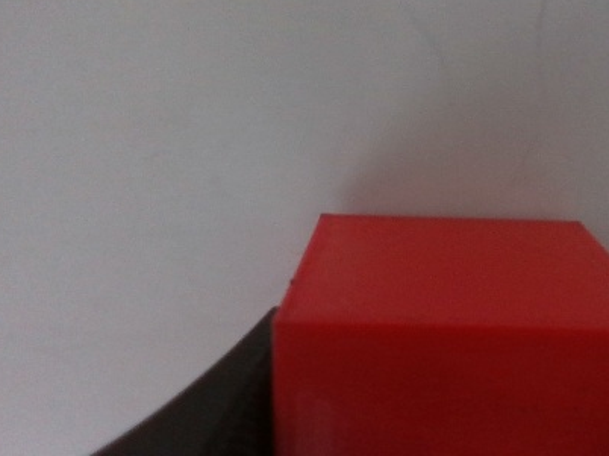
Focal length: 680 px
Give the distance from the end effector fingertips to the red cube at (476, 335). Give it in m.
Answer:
I'd put it at 0.036m.
